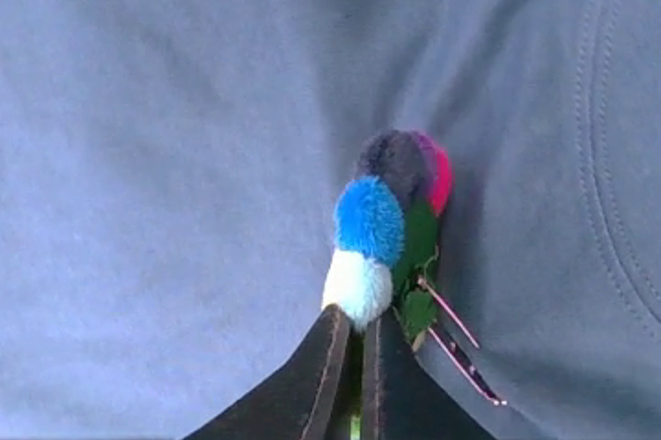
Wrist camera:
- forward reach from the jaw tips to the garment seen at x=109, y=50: 11.1 cm
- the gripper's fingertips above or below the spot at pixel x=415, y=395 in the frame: Above
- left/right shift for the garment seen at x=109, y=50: Left: 8.5 cm
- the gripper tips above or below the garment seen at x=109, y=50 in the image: Below
